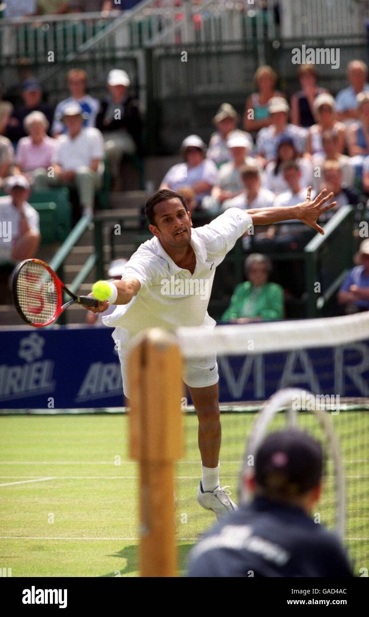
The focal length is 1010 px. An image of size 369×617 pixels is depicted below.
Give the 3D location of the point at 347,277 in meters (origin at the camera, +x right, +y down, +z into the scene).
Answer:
(2.16, -0.42, 13.43)

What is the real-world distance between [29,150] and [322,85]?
5243 millimetres

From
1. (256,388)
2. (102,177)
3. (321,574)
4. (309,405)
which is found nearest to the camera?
(321,574)

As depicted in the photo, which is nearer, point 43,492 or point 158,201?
point 158,201

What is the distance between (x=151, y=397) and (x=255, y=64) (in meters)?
15.6

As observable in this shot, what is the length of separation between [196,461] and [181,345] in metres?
6.02

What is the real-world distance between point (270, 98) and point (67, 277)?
172 inches

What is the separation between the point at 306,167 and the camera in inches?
556

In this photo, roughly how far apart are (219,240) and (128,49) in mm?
12802

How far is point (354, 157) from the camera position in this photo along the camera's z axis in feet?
47.8

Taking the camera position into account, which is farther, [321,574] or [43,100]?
[43,100]

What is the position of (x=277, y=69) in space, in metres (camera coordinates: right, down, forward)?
(1.66, -4.25, 17.98)

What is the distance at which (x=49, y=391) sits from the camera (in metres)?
13.9

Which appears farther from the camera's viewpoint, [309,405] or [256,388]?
[256,388]

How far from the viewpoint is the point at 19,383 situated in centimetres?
1397

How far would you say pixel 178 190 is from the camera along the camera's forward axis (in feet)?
45.2

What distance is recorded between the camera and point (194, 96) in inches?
729

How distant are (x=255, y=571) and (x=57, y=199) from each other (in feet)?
44.8

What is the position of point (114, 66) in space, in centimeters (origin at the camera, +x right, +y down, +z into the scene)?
(-128, -442, 1848)

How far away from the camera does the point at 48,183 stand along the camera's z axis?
55.2ft

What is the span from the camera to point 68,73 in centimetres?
1858

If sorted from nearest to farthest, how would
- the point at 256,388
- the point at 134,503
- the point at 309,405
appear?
the point at 309,405 → the point at 134,503 → the point at 256,388

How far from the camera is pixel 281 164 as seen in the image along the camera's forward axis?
14.2 metres
